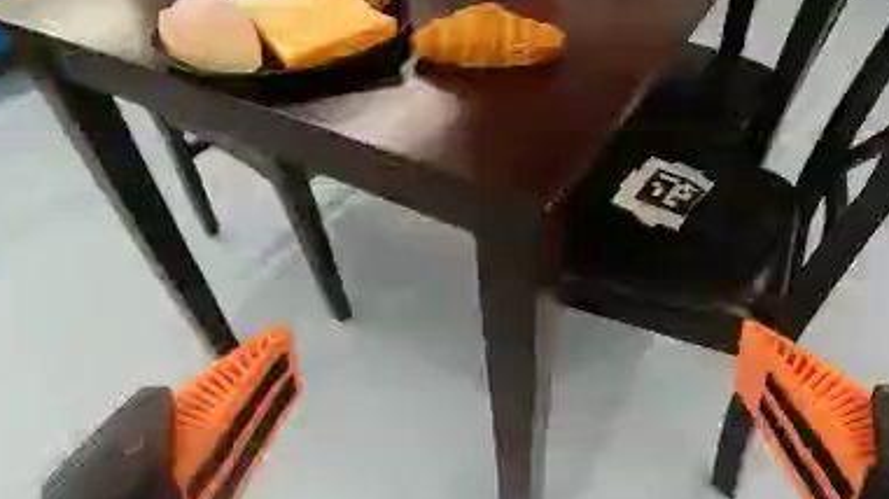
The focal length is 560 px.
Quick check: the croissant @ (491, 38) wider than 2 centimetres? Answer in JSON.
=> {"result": true}
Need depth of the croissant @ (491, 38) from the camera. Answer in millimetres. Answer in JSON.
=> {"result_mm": 507}
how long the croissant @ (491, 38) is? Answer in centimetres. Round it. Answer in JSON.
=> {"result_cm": 14}
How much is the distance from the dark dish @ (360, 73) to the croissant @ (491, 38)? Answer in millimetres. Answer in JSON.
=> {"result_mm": 125}
